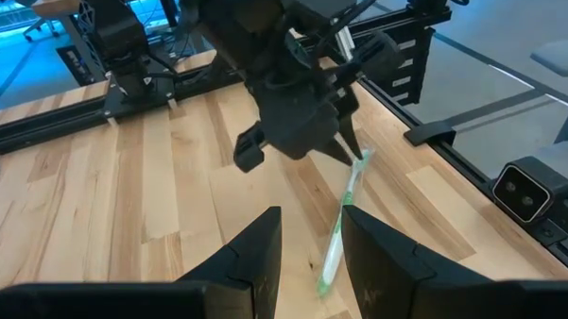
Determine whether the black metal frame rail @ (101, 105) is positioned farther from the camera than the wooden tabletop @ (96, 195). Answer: yep
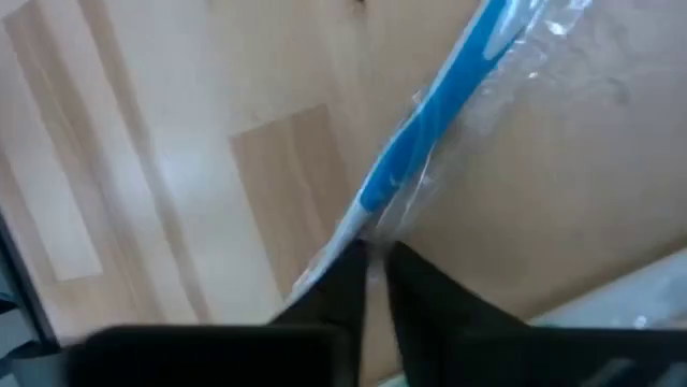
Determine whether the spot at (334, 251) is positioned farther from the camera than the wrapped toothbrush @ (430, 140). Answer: yep
